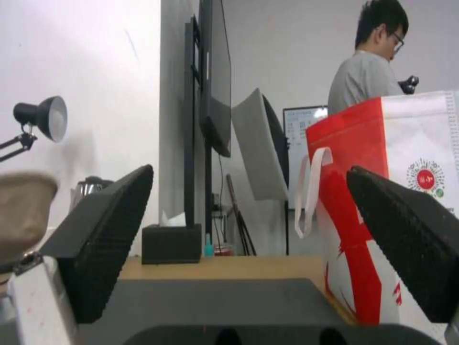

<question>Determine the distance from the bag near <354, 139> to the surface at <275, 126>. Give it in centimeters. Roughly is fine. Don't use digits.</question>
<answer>one hundred fifty-three centimetres</answer>
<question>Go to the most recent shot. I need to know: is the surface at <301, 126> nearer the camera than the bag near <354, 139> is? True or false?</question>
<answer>false</answer>
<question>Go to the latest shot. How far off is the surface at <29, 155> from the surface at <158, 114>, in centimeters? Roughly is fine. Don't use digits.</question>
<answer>fifty-nine centimetres</answer>
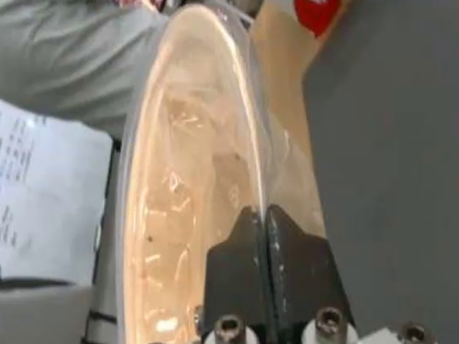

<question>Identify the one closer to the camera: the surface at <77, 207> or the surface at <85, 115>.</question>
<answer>the surface at <85, 115></answer>
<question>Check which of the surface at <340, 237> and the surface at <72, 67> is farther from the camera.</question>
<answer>the surface at <72, 67></answer>
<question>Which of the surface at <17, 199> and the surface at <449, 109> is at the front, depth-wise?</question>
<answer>the surface at <449, 109></answer>
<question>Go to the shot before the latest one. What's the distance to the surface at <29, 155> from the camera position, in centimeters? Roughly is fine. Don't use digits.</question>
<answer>ninety-nine centimetres</answer>
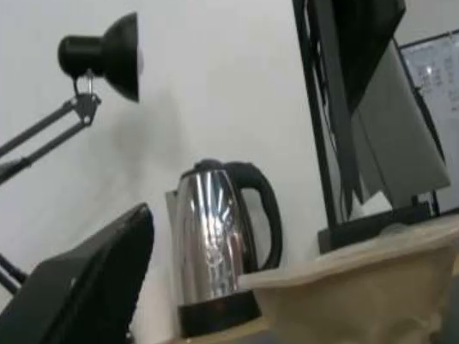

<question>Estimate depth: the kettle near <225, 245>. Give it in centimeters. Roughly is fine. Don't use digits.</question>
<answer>seventy-four centimetres</answer>
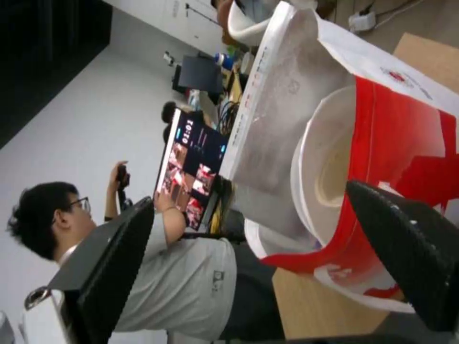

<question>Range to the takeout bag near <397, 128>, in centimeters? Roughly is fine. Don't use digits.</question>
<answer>twenty-four centimetres</answer>
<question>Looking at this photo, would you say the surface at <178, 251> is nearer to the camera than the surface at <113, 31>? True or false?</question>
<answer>true</answer>
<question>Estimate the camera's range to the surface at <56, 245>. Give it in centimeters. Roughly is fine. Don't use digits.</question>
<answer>eighty-three centimetres</answer>
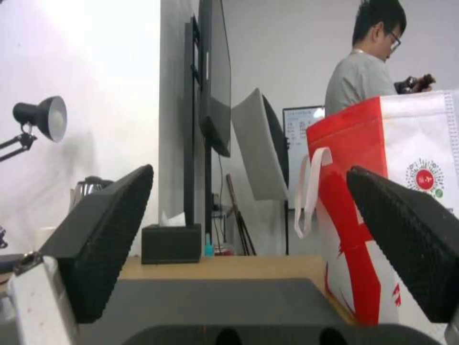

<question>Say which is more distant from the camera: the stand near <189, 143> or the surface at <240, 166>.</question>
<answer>the surface at <240, 166></answer>
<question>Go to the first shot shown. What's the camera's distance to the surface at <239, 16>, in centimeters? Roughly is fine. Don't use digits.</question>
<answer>three hundred twenty-six centimetres</answer>
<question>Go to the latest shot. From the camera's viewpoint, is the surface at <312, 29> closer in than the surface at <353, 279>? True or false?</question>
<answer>false</answer>
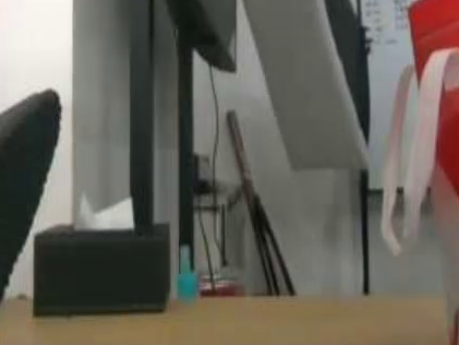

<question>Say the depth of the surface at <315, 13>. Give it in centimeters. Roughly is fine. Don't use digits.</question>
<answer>one hundred seventy-two centimetres</answer>
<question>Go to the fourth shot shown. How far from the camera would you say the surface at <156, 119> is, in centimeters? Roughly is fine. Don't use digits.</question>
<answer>four hundred fifty-five centimetres</answer>
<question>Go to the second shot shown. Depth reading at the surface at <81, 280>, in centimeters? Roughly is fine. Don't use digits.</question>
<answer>two hundred forty-four centimetres</answer>
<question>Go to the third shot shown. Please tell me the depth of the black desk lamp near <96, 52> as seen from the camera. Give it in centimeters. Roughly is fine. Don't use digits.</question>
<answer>seventy-four centimetres</answer>
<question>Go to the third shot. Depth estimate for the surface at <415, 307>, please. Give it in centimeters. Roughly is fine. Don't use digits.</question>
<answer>twenty-five centimetres</answer>
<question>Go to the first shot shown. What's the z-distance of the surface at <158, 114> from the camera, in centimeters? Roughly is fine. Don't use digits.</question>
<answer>ninety-five centimetres</answer>
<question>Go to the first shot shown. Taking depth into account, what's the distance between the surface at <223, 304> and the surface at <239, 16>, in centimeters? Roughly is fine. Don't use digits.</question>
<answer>three hundred thirty-four centimetres</answer>
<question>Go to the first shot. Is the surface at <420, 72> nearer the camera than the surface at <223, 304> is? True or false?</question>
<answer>false</answer>
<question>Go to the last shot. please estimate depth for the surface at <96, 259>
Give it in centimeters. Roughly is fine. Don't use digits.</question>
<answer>eighty-four centimetres</answer>
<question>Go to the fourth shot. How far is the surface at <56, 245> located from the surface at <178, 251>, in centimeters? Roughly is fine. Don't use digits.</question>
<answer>forty-three centimetres</answer>
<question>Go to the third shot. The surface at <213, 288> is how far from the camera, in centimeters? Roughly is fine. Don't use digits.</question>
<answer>seventy-three centimetres</answer>
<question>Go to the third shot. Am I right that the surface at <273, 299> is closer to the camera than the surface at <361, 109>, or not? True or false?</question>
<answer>true</answer>
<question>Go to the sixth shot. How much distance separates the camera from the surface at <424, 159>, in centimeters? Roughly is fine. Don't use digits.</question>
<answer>forty-one centimetres</answer>
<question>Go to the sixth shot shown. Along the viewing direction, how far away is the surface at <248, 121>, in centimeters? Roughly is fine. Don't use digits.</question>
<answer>three hundred forty-six centimetres</answer>
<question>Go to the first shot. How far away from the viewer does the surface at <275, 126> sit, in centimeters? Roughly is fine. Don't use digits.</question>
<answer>one hundred eighty-seven centimetres</answer>
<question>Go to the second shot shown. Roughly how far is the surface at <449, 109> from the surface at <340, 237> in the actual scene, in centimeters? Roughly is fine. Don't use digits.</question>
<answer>eighteen centimetres</answer>
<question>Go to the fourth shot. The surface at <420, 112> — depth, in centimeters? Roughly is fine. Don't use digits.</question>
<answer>twenty-five centimetres</answer>
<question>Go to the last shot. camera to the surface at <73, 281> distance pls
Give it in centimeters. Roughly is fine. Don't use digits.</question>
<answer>eighty-four centimetres</answer>
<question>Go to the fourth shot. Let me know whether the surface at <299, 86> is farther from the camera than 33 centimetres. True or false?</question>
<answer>true</answer>
